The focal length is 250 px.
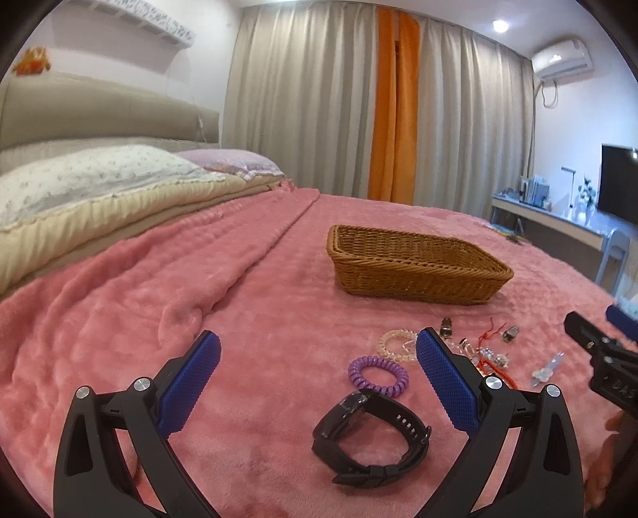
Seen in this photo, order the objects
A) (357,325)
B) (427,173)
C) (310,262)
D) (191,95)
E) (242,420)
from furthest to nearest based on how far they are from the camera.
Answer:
(427,173) > (191,95) > (310,262) > (357,325) > (242,420)

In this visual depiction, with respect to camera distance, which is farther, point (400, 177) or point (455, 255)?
point (400, 177)

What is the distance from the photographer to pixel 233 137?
1.997 m

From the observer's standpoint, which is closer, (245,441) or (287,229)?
(245,441)

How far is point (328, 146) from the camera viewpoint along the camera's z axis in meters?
1.930

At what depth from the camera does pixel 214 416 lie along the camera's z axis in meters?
0.134

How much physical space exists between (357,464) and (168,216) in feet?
1.746

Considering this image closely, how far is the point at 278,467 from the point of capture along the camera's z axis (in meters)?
0.106

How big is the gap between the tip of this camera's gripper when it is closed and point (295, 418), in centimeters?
7.4

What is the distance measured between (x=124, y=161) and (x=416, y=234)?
2.050 ft

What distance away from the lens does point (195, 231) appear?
1.480ft

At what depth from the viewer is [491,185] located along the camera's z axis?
1870mm

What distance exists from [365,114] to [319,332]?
6.921ft

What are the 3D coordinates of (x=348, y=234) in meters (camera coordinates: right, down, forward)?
(0.054, -0.055, 0.450)

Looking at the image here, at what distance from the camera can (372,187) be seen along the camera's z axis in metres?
2.044

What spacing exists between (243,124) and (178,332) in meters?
2.290

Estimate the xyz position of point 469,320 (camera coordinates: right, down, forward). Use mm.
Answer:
(199, 74, 274)

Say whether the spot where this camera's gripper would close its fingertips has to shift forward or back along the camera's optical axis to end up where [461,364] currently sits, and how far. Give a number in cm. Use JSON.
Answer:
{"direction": "back", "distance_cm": 5.5}

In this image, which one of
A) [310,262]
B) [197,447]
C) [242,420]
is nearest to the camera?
[197,447]

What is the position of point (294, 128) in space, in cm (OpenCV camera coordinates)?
(-20.9, -118.0, 189.7)

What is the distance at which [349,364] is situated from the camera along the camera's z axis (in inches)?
7.86

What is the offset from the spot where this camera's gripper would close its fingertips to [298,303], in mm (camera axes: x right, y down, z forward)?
(-24, 13, 162)

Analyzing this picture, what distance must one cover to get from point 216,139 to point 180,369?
1835 mm

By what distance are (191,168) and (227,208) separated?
160 mm

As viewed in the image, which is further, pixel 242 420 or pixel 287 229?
pixel 287 229

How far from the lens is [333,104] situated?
1791mm

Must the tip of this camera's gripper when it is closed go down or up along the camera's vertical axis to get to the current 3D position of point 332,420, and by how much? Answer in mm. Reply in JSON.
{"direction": "down", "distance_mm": 50}
